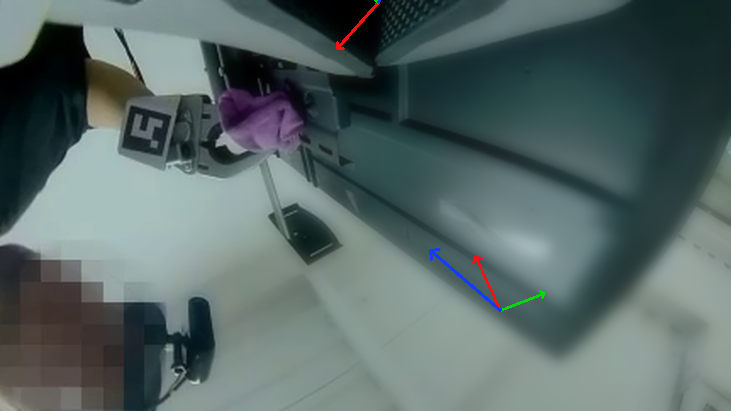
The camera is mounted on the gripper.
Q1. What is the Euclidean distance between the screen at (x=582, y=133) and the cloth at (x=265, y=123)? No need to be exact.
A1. Approx. 31 cm.

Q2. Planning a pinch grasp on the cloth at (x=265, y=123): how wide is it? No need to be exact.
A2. Approx. 7 cm.

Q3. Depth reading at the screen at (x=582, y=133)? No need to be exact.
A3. Approx. 16 cm.

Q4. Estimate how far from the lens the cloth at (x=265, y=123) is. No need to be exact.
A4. Approx. 28 cm.

